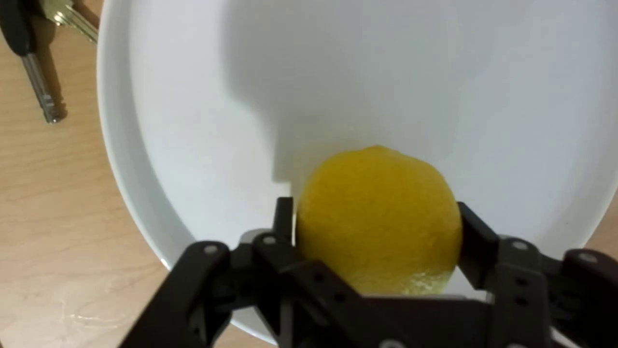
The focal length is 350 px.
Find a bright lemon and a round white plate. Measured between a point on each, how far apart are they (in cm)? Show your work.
Bright lemon: at (379, 227), depth ≈ 13.4 cm
Round white plate: at (179, 116), depth ≈ 16.3 cm
Offset in the image plane ≈ 9.8 cm
Depth offset = 16.3 - 13.4 = 2.9 cm
Total distance = √(offset in the image plane² + depth offset²) = √(9.8² + 2.9²) = 10.2 cm
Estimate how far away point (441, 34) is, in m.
0.18
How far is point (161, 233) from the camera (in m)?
0.16
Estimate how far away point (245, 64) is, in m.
0.17
